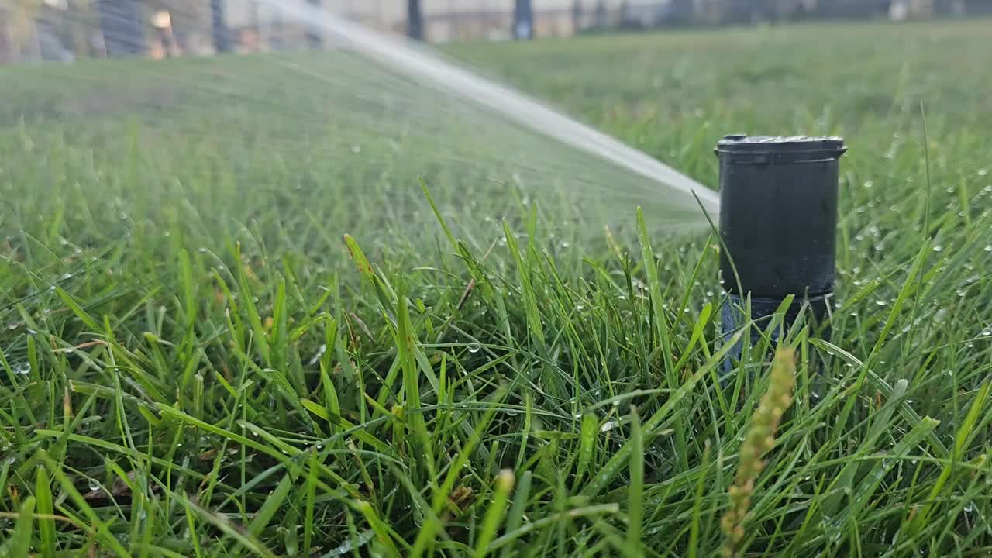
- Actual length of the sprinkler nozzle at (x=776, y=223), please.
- about 0.072m
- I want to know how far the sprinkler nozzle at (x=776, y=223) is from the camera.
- about 0.286m
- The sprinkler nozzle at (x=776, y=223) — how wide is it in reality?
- about 0.037m
